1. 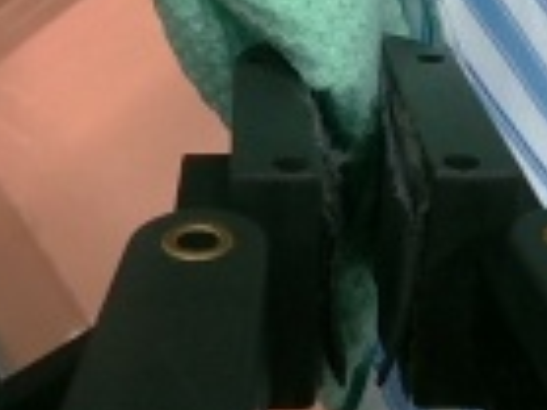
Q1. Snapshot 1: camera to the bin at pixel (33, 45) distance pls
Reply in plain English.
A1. The depth of the bin at pixel (33, 45) is 13.3 inches.

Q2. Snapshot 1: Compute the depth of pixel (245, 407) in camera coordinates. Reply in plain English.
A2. By my estimate, pixel (245, 407) is 2.3 inches from the camera.

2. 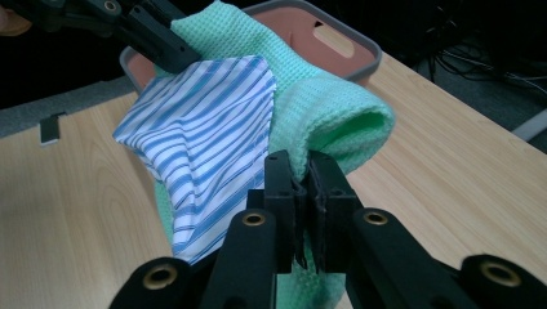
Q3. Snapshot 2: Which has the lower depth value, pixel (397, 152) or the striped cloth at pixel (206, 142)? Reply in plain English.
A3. When pixel (397, 152) and the striped cloth at pixel (206, 142) are compared by distance to the camera, the closer is the striped cloth at pixel (206, 142).

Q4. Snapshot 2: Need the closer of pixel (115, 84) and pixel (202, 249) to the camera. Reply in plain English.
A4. The nearer to the camera, of pixel (115, 84) and pixel (202, 249), is pixel (202, 249).

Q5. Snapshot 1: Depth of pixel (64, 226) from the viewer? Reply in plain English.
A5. Pixel (64, 226) has a depth from the camera of 12.2 inches.

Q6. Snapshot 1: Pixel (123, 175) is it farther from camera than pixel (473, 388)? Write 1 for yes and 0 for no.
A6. 1

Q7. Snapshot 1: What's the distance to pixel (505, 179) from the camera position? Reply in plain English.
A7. Pixel (505, 179) sits 3.0 inches from the camera.

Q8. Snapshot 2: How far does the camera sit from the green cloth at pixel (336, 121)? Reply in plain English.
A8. The green cloth at pixel (336, 121) lies at roughly 3.9 inches from the camera.

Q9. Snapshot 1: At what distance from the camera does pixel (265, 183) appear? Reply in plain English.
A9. From where the picture was taken, pixel (265, 183) is about 3.1 inches away.

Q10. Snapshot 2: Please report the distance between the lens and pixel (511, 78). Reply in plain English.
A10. In camera coordinates, pixel (511, 78) has a depth of 57.3 inches.

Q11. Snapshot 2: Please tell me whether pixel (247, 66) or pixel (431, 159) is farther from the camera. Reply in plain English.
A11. Checking pixel (247, 66) against pixel (431, 159), the farther from the camera turns out to be pixel (431, 159).

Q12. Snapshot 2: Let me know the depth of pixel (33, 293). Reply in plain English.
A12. The z-distance from the camera to pixel (33, 293) is 9.8 inches.

